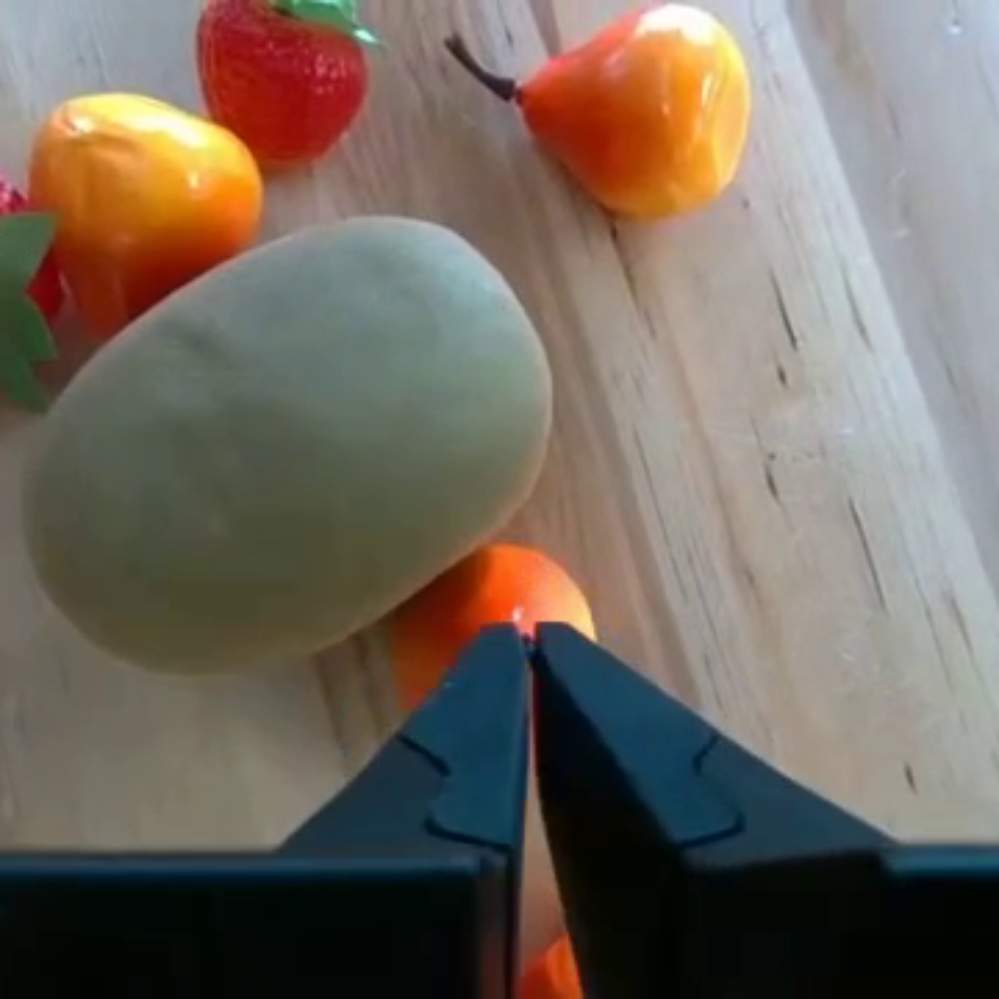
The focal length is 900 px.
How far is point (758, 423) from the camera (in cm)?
15.3
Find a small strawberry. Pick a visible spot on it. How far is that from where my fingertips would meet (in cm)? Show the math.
Where the fingertips would meet: pixel (540, 651), depth ≈ 10.9 cm
Small strawberry: pixel (278, 45), depth ≈ 13.2 cm
Ahead = object depth - fingertip depth = 13.2 - 10.9 = 2.3 cm
Right of the fingertips ≈ -3.6 cm
Down from the fingertips ≈ -8.5 cm
Total distance = √(ahead² + right² + down²) = √(2.3² + (-3.6)² + (-8.5)²) = 9.5 cm
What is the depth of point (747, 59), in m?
0.16
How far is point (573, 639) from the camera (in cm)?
9.9
